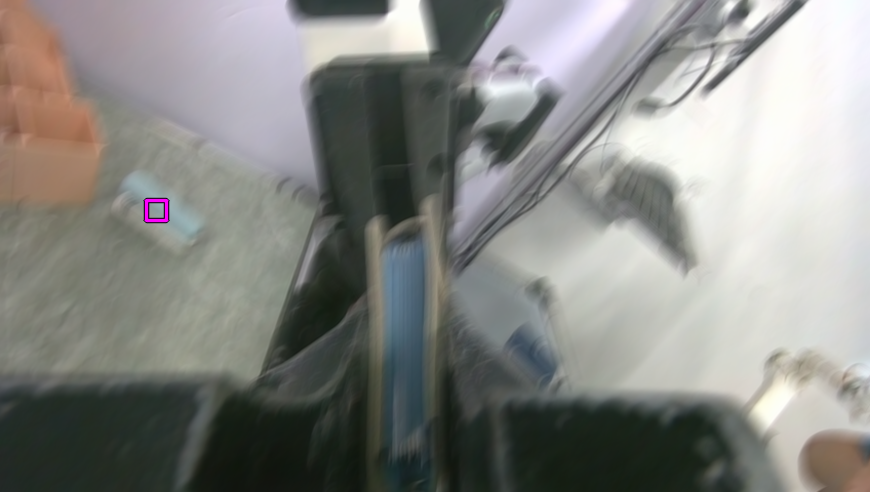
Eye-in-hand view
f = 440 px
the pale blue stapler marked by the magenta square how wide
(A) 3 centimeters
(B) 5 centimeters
(B) 5 centimeters
